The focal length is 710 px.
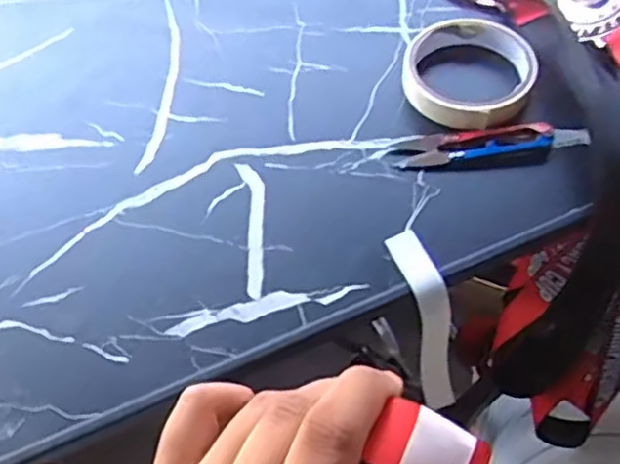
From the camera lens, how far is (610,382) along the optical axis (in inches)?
20.98

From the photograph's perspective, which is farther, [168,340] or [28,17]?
[28,17]

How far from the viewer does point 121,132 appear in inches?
19.12

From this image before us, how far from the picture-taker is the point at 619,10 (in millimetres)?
489

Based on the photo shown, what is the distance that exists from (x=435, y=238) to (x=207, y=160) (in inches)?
6.28

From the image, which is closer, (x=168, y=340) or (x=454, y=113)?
(x=168, y=340)

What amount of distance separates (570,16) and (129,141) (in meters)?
0.327

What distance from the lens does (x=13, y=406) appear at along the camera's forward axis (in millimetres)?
381

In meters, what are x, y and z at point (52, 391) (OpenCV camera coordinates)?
(-0.140, 0.086, 0.385)

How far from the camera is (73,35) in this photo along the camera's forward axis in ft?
1.758

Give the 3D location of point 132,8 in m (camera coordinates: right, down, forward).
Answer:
(-0.140, -0.176, 0.555)

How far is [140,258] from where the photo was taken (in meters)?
0.429

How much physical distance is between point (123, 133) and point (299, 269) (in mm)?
166

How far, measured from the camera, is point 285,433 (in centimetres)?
21.2

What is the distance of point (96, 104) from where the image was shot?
500mm

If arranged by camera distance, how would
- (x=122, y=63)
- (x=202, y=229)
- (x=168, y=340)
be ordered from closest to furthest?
1. (x=168, y=340)
2. (x=202, y=229)
3. (x=122, y=63)

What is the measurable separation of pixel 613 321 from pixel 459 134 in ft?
0.559

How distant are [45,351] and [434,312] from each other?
8.78 inches

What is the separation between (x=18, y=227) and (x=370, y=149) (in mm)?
231

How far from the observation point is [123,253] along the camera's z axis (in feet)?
1.414

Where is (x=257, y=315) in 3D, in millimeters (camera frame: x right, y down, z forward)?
(-30, 47, 404)

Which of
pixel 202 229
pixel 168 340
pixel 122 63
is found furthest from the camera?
pixel 122 63
